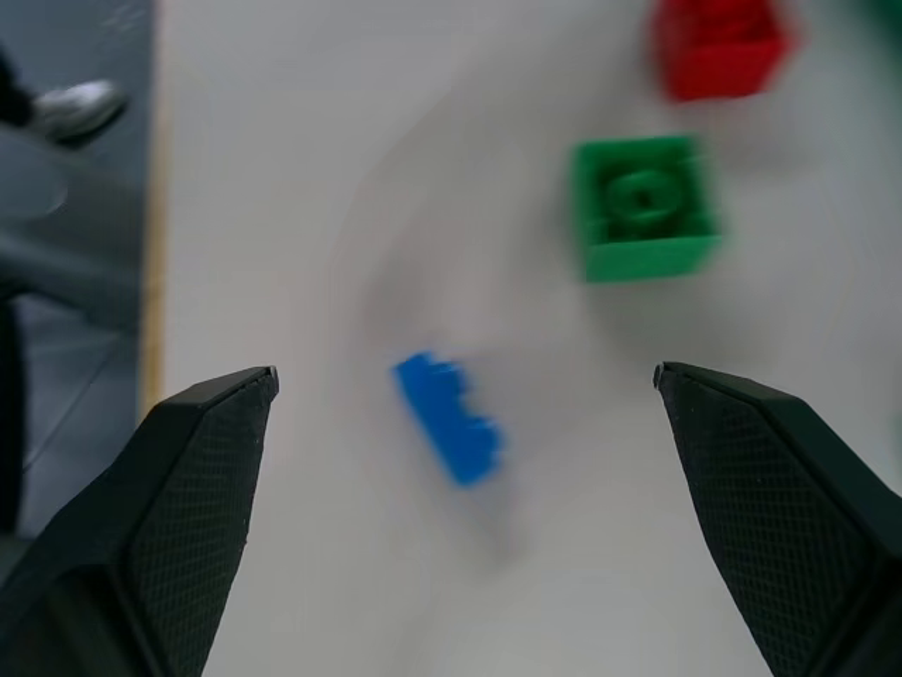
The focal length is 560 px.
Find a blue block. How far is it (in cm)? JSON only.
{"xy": [448, 419], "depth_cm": 16.3}
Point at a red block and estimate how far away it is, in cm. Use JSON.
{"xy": [716, 47], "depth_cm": 18.5}
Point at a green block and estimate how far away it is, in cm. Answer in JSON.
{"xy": [644, 209], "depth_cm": 17.6}
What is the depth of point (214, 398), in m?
0.080
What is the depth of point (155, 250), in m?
0.212
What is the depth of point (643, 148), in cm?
17.6
